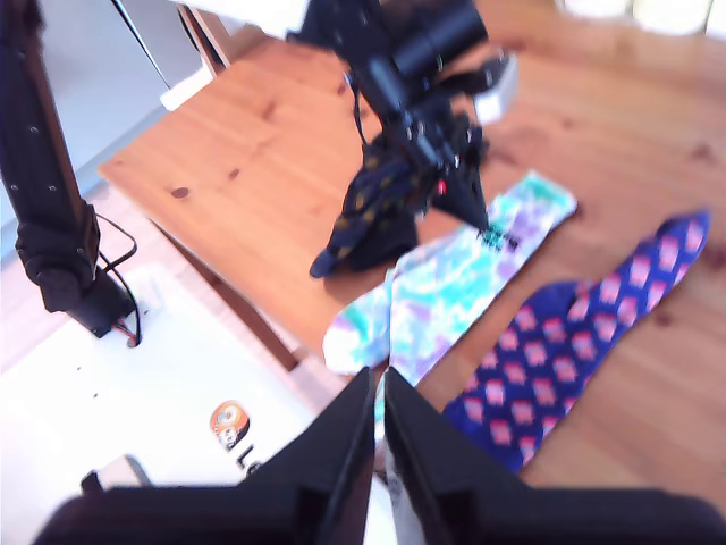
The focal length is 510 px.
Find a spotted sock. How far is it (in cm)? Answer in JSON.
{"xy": [557, 342], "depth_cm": 46.2}
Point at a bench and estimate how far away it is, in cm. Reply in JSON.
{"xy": [238, 147], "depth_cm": 78.5}
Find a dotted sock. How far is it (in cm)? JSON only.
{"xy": [370, 215], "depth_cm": 58.8}
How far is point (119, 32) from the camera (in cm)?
227.7
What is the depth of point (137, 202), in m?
0.770
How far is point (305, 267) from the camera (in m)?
0.609
